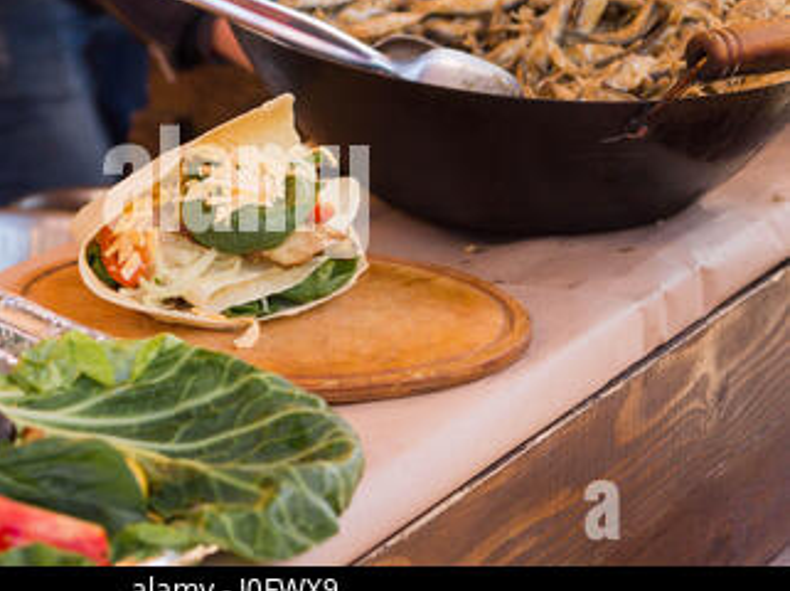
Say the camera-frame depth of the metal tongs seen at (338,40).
Depth: 129.9 cm.
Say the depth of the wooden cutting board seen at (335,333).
Depth: 119.9 cm.
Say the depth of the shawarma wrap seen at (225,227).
Depth: 118.9 cm.
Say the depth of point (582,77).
Depth: 134.9 cm.
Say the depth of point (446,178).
Depth: 130.7 cm.
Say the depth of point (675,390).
Depth: 127.4 cm.
